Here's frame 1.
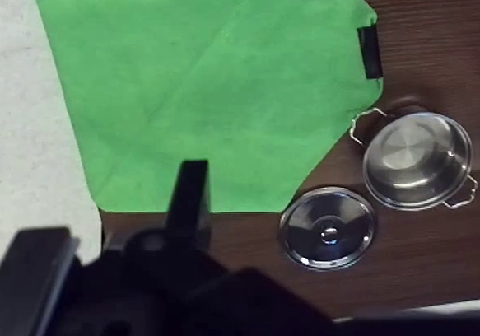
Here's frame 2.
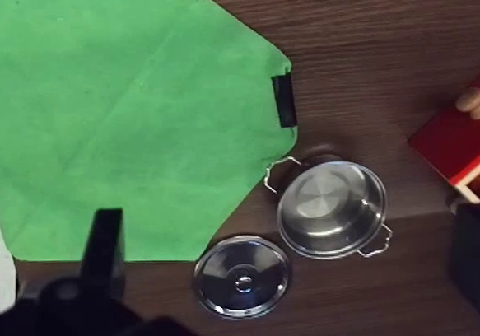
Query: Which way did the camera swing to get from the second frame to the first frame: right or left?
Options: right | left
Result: left
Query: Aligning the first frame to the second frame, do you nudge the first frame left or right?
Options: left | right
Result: left
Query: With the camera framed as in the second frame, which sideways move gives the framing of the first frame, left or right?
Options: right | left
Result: left
